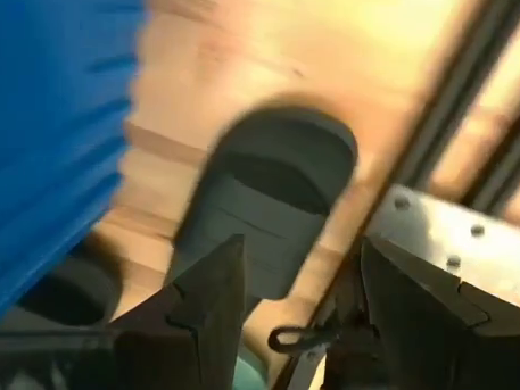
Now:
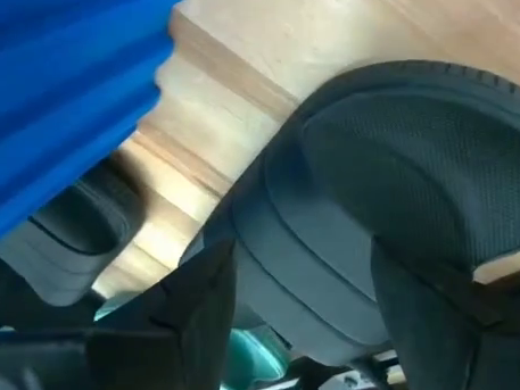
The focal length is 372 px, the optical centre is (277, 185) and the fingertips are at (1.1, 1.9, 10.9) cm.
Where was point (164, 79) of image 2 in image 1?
[125, 168]
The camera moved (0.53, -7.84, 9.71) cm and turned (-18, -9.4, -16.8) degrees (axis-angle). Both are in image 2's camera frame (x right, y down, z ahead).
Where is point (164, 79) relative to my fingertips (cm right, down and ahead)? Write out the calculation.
Same point in image 1: (125, 168)
Lens distortion: small
Corrected for the turn = (125, 168) rotated by (18, 9.4, 16.8) degrees = (212, 13)
Disparity in y = 13 - 79 = -66 px
Pixels from centre = 13 - 185 = -172 px
Depth = (focal length * move down - pixels from centre * move ahead) / disparity = (372 * (-7.84) - (-172) * 9.71) / (-66) = (-2916.48 - (-1670.12)) / (-66) = -1246.36 / (-66) = 18.9 cm
Right of the camera = (x - centre x) * depth / focal length = (164 - 277) * 18.9 / 372 = -5.7 cm
Down from the camera = (y - centre y) * depth / focal length = (79 - 185) * 18.9 / 372 = -5.4 cm
Offset = (right, down, depth) - fingertips = (-5.7, -5.4, 18.9) - (1.1, 1.9, 10.9) = (-6.8, -7.3, 8.0) cm
Is that point where the fingertips would close? no
